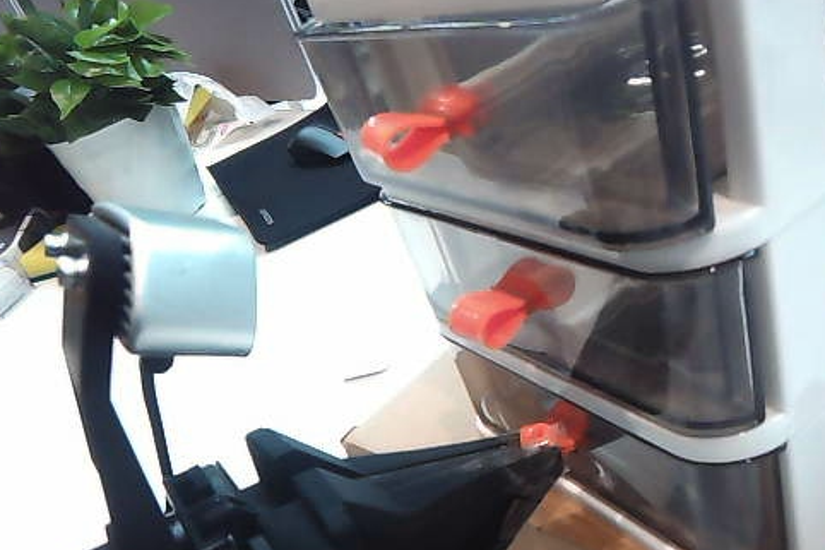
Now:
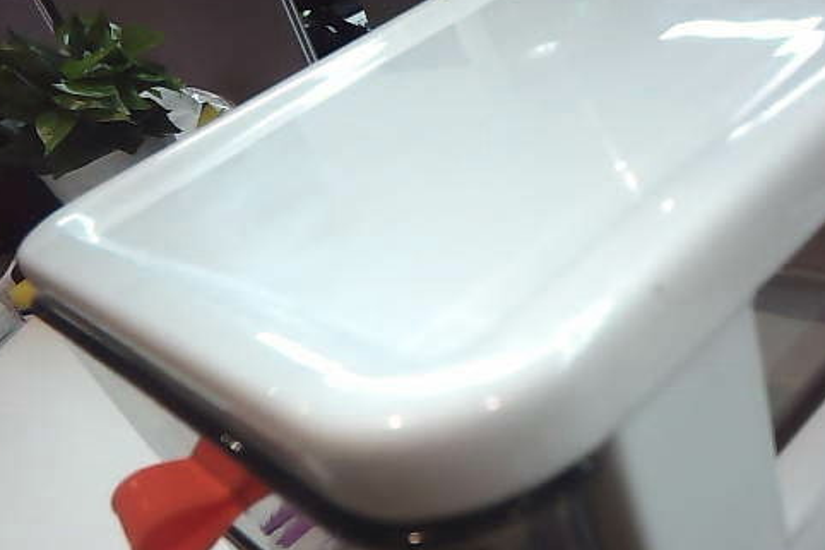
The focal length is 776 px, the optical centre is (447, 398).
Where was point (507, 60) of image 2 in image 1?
out of view
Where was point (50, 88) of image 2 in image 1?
[65, 56]
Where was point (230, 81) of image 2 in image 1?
[217, 66]
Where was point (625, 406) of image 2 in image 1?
out of view
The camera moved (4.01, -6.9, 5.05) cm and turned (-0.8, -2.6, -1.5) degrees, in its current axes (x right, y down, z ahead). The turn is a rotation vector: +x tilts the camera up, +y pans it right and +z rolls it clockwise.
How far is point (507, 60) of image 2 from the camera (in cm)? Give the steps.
In image 1: out of view, so can't triangulate
Depth by eye: about 12.5 cm
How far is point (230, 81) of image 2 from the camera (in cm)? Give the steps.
In image 1: (217, 66)
Lens distortion: small
With the camera's turn undone = (217, 66) rotated by (0.8, 2.6, 1.5) degrees = (262, 52)
Disparity in x = 262 - 230 = 32 px
Pixels from centre = 262 - 447 = -185 px
Depth = (focal length * move right - pixels from centre * move ahead) / disparity = (776 * 4.01 - (-185) * 5.05) / 32 = (3111.76 - (-934.25)) / 32 = 4046.01 / 32 = 126.4 cm
